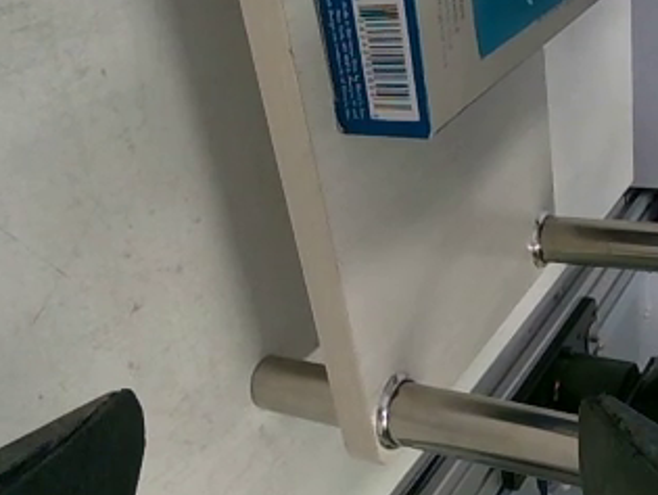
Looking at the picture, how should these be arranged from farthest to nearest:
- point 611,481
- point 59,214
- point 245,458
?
point 245,458 > point 59,214 > point 611,481

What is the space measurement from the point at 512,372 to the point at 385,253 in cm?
32.2

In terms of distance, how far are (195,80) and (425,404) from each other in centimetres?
14.5

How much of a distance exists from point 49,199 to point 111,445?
0.144 m

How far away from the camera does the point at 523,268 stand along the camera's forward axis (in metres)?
0.419

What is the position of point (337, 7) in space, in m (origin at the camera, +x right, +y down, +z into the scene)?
(0.003, -0.068, 0.242)

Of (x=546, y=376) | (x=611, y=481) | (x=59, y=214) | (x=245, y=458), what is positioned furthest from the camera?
(x=546, y=376)

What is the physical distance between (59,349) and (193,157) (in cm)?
8.5

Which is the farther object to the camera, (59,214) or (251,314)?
(251,314)

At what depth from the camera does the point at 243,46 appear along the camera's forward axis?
1.064ft

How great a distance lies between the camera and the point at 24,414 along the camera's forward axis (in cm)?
25.8

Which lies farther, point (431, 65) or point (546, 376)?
point (546, 376)

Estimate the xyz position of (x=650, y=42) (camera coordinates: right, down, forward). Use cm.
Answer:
(31.7, -20.1, 80.2)

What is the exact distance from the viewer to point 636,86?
2.718 ft

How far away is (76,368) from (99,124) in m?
0.079

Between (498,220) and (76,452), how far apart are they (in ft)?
0.953

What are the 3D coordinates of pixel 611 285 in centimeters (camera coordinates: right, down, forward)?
(27.3, 3.7, 77.8)

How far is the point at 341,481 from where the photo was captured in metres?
0.411

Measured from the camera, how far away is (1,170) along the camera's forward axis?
0.806ft

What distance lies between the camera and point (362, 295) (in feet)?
0.939

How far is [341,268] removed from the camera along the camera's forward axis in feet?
0.894

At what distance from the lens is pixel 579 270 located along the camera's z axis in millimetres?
701

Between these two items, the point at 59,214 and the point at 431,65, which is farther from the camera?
the point at 59,214
